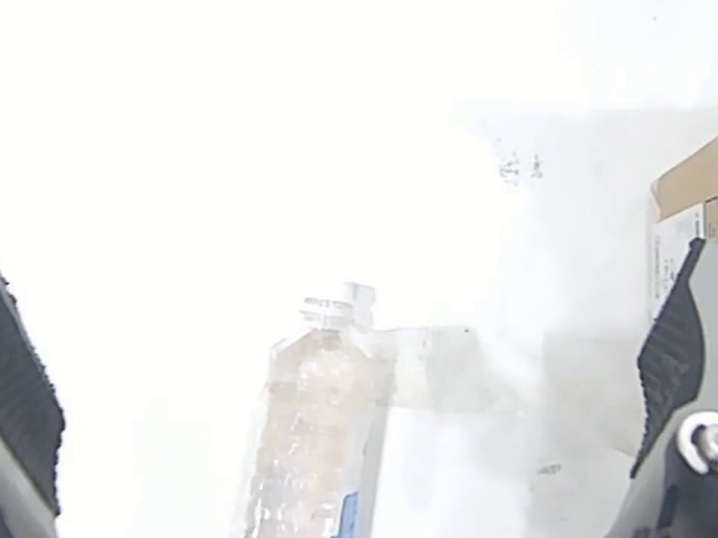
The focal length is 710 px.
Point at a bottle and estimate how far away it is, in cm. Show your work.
Location: (294, 532)
Edges: (255, 447), (363, 470)
Apparent size = √((363 - 255)² + (470 - 447)²) = 110 px
Real size ≈ 6.5 cm
Distance from the camera = focal length · real size / apparent size = 710 · 6.5 / 110 = 42.0 cm
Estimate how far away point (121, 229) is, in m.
0.45
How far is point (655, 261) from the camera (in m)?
0.38
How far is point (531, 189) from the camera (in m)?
0.40
